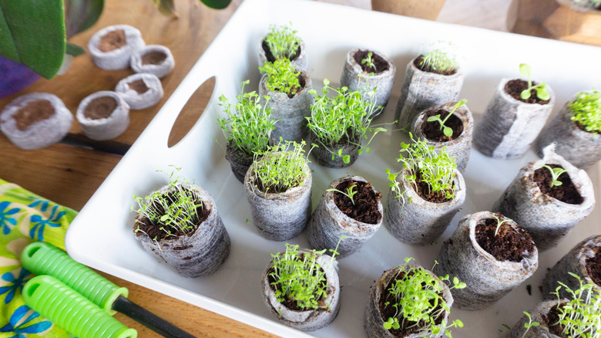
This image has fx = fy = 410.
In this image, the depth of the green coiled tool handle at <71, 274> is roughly 21.4 cm.
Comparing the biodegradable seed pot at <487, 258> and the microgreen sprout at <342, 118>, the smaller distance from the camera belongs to the biodegradable seed pot.
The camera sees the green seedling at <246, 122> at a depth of 24.7 cm.
